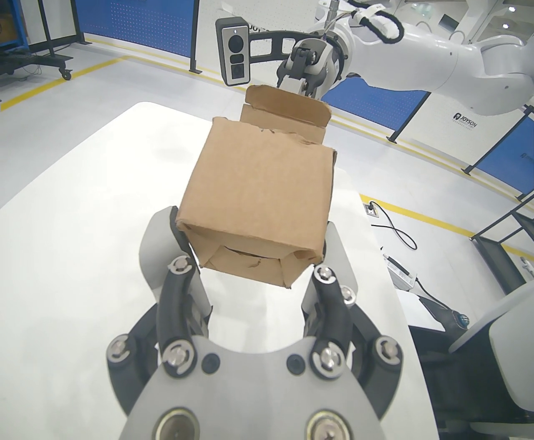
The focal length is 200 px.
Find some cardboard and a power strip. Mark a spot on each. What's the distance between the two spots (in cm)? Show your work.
Cardboard: at (253, 214), depth ≈ 8.7 cm
Power strip: at (403, 280), depth ≈ 110.4 cm
Difference across the image ≈ 90.6 cm
Depth difference = 110.4 - 8.7 = 101.7 cm
Distance = √(difference across the image² + depth difference²) = √(90.6² + 101.7²) = 136.2 cm
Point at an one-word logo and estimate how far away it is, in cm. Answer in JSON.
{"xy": [464, 121], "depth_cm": 252.4}
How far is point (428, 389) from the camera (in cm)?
49.4
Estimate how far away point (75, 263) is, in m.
0.217
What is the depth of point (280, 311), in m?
0.254
